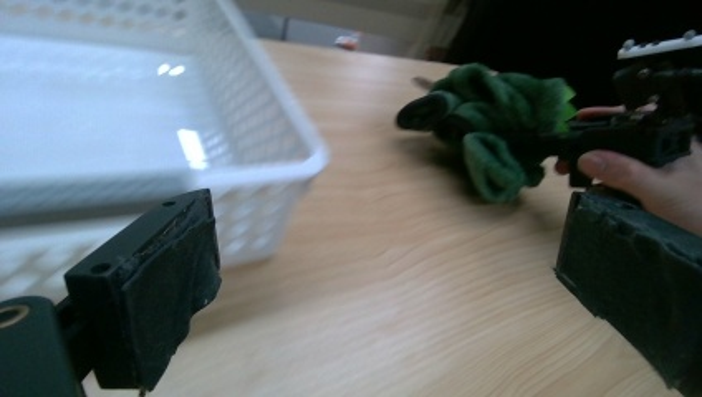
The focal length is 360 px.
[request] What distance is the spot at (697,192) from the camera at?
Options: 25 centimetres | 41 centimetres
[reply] 25 centimetres
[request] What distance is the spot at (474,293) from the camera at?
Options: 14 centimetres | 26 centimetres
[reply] 26 centimetres
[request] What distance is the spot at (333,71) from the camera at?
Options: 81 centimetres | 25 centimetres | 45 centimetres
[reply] 45 centimetres
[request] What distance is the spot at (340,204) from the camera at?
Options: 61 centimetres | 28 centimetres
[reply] 28 centimetres
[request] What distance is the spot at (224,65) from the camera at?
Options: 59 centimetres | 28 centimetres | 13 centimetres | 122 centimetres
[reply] 28 centimetres
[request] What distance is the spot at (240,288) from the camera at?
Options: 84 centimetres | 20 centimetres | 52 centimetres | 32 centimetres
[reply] 20 centimetres
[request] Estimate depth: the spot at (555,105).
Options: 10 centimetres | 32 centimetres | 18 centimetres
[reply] 32 centimetres
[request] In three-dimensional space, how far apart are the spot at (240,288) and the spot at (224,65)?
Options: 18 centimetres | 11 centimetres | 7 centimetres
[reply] 18 centimetres
